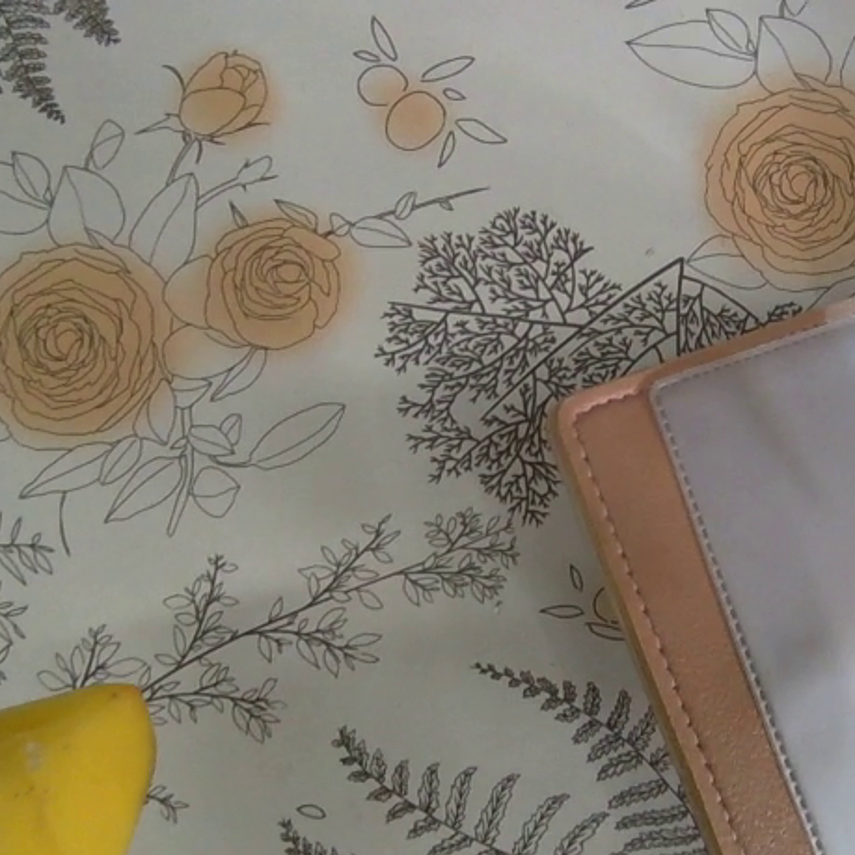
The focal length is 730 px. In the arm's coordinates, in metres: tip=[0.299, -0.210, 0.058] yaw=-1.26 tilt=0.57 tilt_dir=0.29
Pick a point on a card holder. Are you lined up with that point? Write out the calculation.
Card holder: at (837, 498)
Spot straight below the gripper: (506, 658)
Offset right in the image: about 0.054 m
Offset up in the image: about 0.028 m
Image right, in the arm's axes = (cos(yaw), sin(yaw)) = (cos(-1.26), sin(-1.26)) = (0.306, -0.952)
Image up, in the arm's axes = (-sin(yaw), cos(yaw)) = (0.952, 0.306)
Move = offset right * image right + offset up * image up = 0.054 * (0.306, -0.952) + 0.028 * (0.952, 0.306) = (0.043, -0.043) m
Goal = tip + move = (0.299, -0.210) + (0.043, -0.043) = (0.342, -0.253) m
Distance to move = sqrt(0.043^2 + (-0.043)^2) = 0.061 m
Lined up (within 0.02 m)? 0.061 >= 0.02, so no
